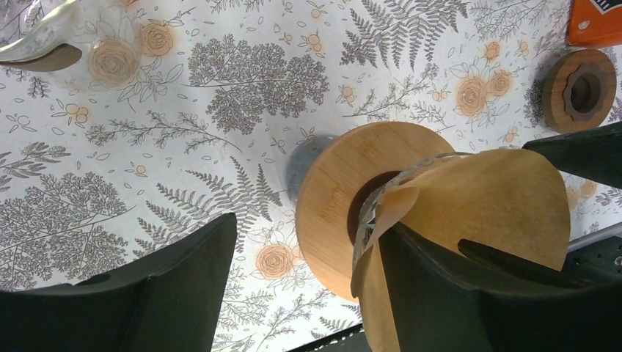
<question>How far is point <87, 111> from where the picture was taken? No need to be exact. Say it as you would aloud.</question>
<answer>two hundred sixty-seven millimetres</answer>
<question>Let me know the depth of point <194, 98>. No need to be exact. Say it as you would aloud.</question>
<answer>two hundred eighty-seven millimetres</answer>
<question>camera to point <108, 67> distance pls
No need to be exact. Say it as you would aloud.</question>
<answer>two hundred sixty-four millimetres</answer>
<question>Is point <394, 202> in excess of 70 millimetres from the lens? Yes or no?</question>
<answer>yes</answer>
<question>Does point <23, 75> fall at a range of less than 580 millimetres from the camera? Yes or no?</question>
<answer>yes</answer>
